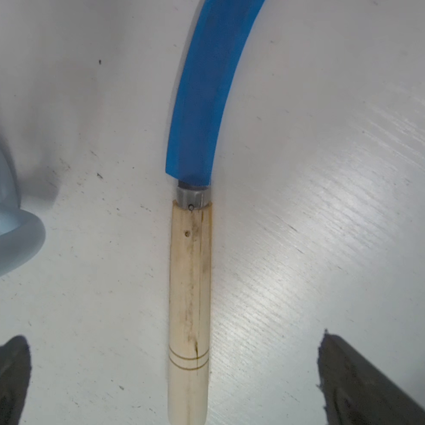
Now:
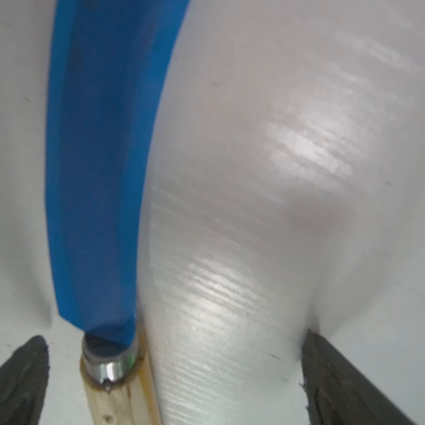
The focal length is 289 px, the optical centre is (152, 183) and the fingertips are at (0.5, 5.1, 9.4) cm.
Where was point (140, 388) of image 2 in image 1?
[205, 224]
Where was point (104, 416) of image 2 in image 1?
[185, 231]
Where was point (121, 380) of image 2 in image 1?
[199, 208]
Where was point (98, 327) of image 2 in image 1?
[187, 177]
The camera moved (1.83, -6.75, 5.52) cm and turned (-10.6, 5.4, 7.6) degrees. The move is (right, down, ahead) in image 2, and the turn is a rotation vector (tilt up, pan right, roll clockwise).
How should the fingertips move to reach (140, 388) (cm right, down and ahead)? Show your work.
Same point in image 1: (205, 224)
Lens distortion: small
With the camera's turn undone = (205, 224) rotated by (10.6, -5.4, -7.6) degrees = (178, 165)
Shift in y = 165 - 388 = -223 px
Pixels from centre = 165 - 183 = -18 px
Depth = (focal length · move down - pixels from centre · move ahead) / shift = (289 · (-6.75) - (-18) · 5.52) / (-223) = (-1950.75 - (-99.36)) / (-223) = -1851.39 / (-223) = 8.3 cm
Right of the camera ≈ -0.4 cm
Down from the camera ≈ 5.5 cm
From the fingertips = (right, down, depth) - fingertips = (-0.4, 5.5, 8.3) - (0.5, 5.1, 9.4) = (-0.9, 0.4, -1.1) cm
If I closed now, would that point be between the fingertips? yes
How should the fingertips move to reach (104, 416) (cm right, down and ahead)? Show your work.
Same point in image 1: (185, 231)
Lens distortion: small
With the camera's turn undone = (185, 231) rotated by (10.6, -5.4, -7.6) degrees = (160, 174)
Shift in y = 174 - 416 = -242 px
Pixels from centre = 174 - 183 = -9 px
Depth = (focal length · move down - pixels from centre · move ahead) / shift = (289 · (-6.75) - (-9) · 5.52) / (-242) = (-1950.75 - (-49.68)) / (-242) = -1901.07 / (-242) = 7.9 cm
Right of the camera ≈ -1.3 cm
Down from the camera ≈ 5.9 cm
From the fingertips = (right, down, depth) - fingertips = (-1.3, 5.9, 7.9) - (0.5, 5.1, 9.4) = (-1.8, 0.8, -1.5) cm
If I closed now, would that point be between the fingertips? yes
